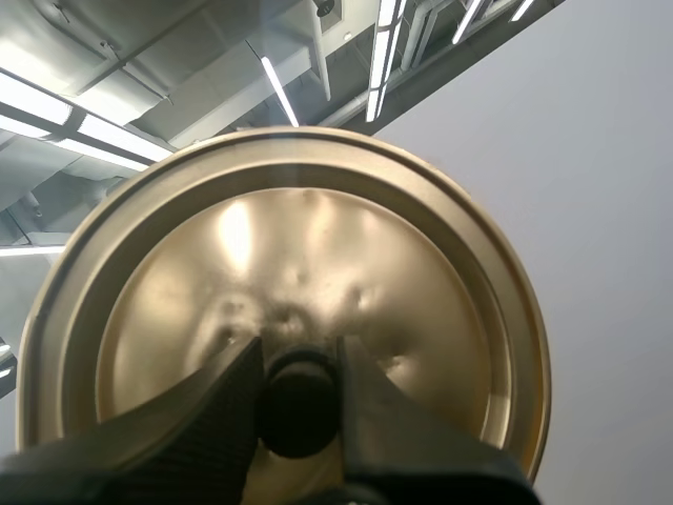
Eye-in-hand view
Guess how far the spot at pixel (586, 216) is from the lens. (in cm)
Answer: 40.0
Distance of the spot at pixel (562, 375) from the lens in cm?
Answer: 42.0
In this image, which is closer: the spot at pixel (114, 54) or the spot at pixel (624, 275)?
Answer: spot at pixel (624, 275)
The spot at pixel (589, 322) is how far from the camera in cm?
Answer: 41.6
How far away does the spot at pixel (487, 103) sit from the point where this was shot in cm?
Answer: 38.0
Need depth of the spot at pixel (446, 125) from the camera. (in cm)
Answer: 38.2
